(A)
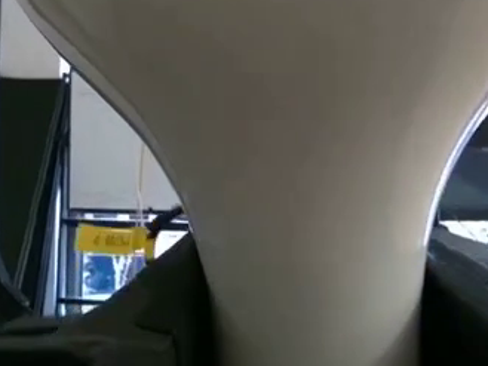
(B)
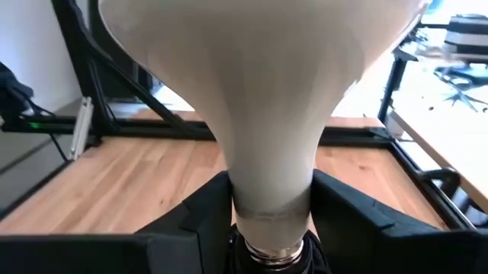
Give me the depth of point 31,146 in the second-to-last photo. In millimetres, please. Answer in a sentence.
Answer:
The scene depth at point 31,146 in the second-to-last photo is 2654 mm.
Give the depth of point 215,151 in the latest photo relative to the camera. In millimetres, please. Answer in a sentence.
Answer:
Point 215,151 in the latest photo has a depth from the camera of 581 mm.
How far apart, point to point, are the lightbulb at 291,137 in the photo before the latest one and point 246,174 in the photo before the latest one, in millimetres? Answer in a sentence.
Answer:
The segment joining the lightbulb at 291,137 in the photo before the latest one and point 246,174 in the photo before the latest one has a length of 9 mm.
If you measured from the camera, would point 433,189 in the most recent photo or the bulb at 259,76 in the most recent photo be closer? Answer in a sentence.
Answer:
For point 433,189 in the most recent photo versus the bulb at 259,76 in the most recent photo, closer to the camera is the bulb at 259,76 in the most recent photo.
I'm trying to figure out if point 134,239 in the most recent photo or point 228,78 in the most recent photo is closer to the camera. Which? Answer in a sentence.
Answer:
Of point 134,239 in the most recent photo and point 228,78 in the most recent photo, nearest the camera position is point 134,239 in the most recent photo.
